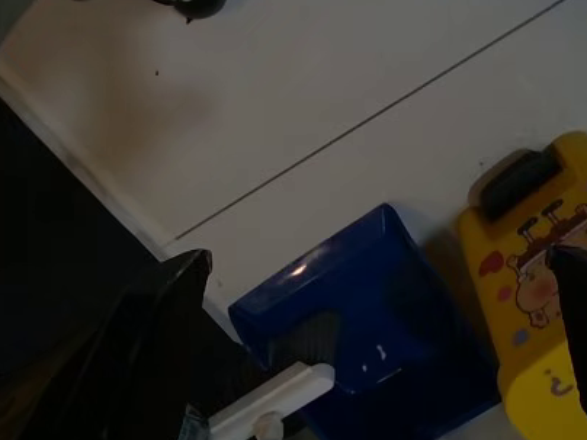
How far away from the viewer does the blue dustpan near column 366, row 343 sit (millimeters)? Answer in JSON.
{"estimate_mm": 814}
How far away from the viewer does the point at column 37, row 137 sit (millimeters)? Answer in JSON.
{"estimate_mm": 699}
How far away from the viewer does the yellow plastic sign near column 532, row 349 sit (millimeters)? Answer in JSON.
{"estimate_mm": 477}
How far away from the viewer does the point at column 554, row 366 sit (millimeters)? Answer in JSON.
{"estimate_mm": 460}
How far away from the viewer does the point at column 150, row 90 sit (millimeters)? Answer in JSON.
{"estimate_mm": 666}
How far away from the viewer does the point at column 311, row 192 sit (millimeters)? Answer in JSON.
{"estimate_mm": 722}
